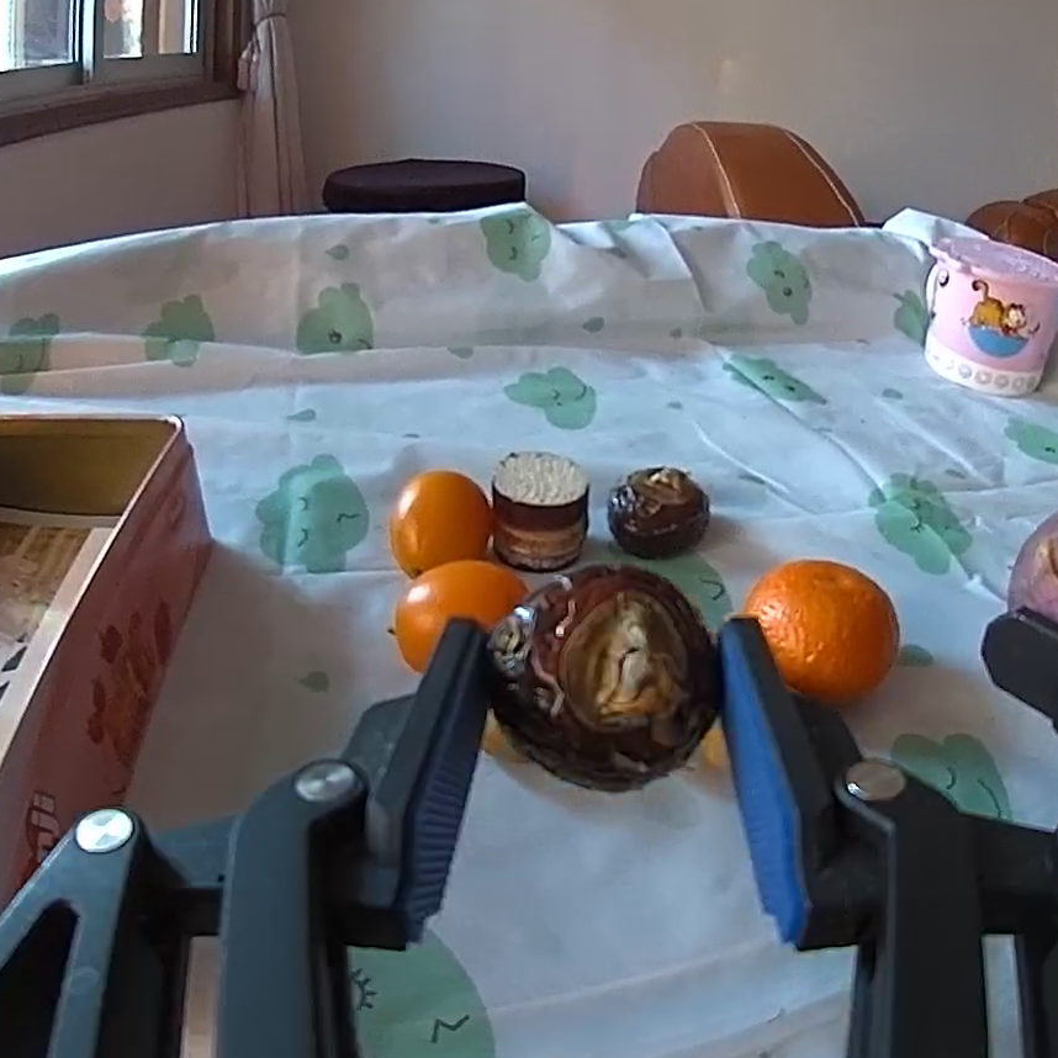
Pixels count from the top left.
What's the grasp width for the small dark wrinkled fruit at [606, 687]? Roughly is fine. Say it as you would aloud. three centimetres
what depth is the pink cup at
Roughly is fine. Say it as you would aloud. forty-one centimetres
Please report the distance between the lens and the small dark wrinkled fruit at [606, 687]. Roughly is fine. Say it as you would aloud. ten centimetres
